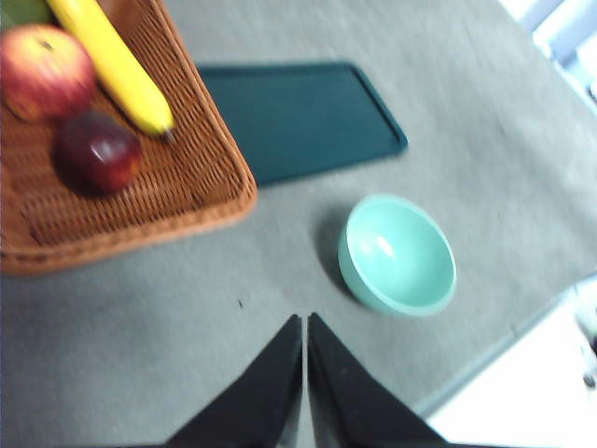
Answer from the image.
Prompt: In the direction the gripper is pointing, how far off is the red apple seen at x=44, y=72?
Response: 223 millimetres.

Prompt: In the direction the gripper is pointing, how far off is the yellow banana seen at x=113, y=63?
Response: 286 millimetres.

Prompt: In the direction the gripper is pointing, how far off is the plum seen at x=97, y=150?
Response: 198 millimetres.

Prompt: Lining up with the plum seen at x=97, y=150 — what's the left/right and up/down move for the gripper?
Response: 149 millimetres to the left / 14 millimetres up.

Prompt: Would a move to the left bring the gripper in line with the red apple seen at x=44, y=72? Return a boolean.
Response: True

Prompt: Is the yellow banana seen at x=113, y=63 located on the left relative to the gripper in this image? Return a boolean.
Response: True

